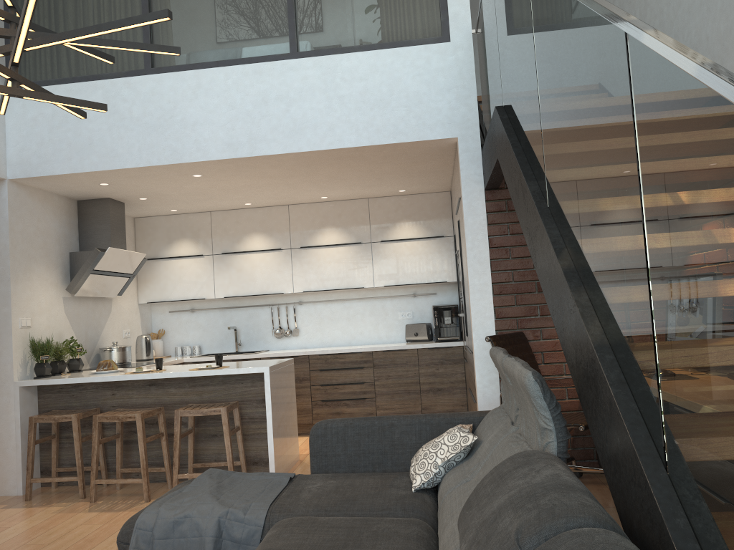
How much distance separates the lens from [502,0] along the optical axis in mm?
3195

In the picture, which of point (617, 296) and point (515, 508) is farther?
point (617, 296)

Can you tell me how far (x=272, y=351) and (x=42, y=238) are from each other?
8.31 ft

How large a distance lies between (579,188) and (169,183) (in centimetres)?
426

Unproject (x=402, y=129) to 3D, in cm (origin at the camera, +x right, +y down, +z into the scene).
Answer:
(26, -105, 459)

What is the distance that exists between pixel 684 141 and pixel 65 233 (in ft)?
18.3

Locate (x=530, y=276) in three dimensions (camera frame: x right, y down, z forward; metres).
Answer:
(1.14, 0.01, 4.44)

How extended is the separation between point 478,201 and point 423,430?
1.93m

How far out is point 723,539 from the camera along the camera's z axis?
1.05m

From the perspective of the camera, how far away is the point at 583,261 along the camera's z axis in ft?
6.21

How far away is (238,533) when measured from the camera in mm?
2563

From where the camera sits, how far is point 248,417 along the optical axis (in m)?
4.83

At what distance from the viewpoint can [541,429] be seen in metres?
1.91

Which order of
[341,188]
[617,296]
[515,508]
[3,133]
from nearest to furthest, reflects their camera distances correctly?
1. [515,508]
2. [617,296]
3. [3,133]
4. [341,188]

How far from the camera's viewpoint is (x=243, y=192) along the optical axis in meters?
5.98

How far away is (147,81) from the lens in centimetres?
482

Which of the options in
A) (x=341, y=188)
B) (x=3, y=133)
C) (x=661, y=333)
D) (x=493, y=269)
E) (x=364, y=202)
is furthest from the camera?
(x=364, y=202)

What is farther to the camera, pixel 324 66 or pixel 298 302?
pixel 298 302

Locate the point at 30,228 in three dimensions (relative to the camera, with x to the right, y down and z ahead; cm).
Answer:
(-272, -37, 514)

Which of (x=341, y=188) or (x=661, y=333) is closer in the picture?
(x=661, y=333)

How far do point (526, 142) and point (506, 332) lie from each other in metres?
1.94

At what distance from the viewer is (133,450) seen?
4.91 metres

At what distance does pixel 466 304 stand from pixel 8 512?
11.8ft
